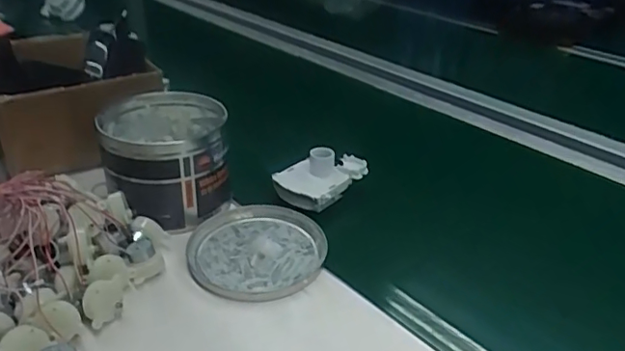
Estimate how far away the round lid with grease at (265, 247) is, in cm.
52.7
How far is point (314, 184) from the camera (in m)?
0.590
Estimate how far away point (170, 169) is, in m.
0.525
